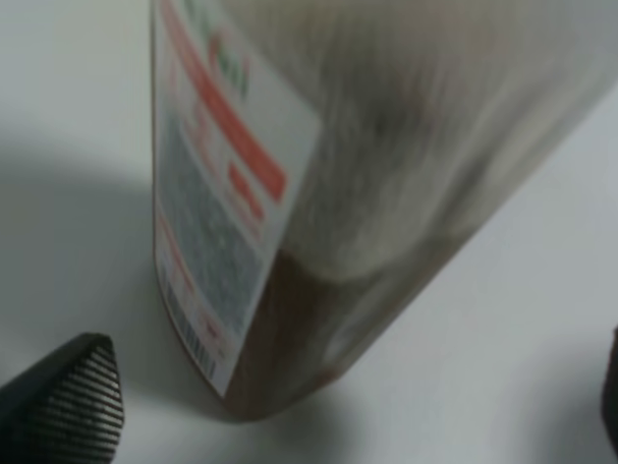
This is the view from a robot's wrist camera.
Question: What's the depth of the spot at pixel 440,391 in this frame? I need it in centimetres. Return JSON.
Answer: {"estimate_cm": 18.4}

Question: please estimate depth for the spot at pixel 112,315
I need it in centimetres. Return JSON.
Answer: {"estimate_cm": 17.1}

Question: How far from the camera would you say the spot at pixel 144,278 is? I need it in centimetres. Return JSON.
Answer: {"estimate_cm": 17.9}

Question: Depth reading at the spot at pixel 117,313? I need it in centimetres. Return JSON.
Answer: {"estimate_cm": 17.2}

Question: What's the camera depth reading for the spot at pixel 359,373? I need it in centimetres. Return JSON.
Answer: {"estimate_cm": 18.1}

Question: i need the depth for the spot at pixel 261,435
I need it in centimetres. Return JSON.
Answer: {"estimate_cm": 16.4}

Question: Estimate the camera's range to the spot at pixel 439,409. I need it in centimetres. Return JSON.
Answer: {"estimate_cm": 18.1}

